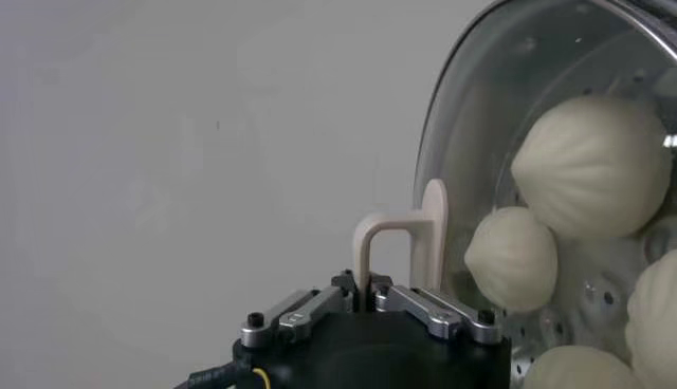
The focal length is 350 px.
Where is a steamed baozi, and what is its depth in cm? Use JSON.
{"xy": [590, 164], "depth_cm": 16.9}
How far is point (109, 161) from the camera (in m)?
0.485
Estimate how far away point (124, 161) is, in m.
0.486
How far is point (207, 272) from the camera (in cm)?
49.8
